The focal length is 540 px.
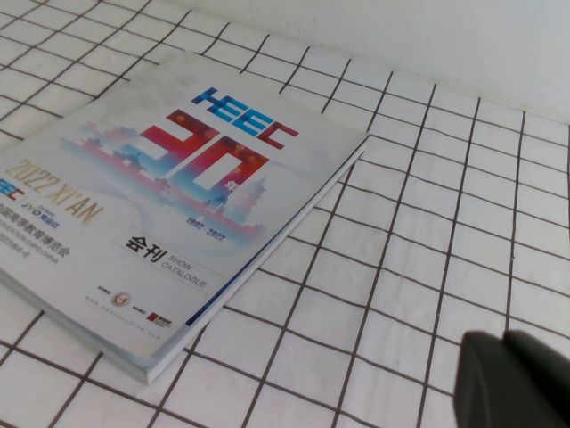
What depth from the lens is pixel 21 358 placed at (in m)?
0.324

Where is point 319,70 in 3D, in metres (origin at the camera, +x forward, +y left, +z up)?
(0.578, -0.038, 0.165)

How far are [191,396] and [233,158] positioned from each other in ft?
0.677

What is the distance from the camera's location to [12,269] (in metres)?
0.353

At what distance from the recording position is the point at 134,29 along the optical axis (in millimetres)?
575

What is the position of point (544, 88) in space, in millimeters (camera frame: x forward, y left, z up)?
(563, -270, 142)

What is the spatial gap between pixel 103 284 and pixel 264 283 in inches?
4.25

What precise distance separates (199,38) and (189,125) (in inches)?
6.19

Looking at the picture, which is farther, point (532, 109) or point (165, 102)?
point (532, 109)

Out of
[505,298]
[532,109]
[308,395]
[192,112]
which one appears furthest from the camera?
[532,109]

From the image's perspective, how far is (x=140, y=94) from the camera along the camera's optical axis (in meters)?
0.494

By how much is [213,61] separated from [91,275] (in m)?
0.282

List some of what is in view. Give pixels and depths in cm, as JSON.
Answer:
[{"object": "catalogue", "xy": [179, 197], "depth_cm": 41.7}]

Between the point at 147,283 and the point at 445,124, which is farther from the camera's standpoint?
the point at 445,124

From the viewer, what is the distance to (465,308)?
396mm

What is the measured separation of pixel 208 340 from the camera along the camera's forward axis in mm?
348

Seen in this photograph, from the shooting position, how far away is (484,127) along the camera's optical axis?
1.812 feet

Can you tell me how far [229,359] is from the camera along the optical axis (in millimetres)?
342
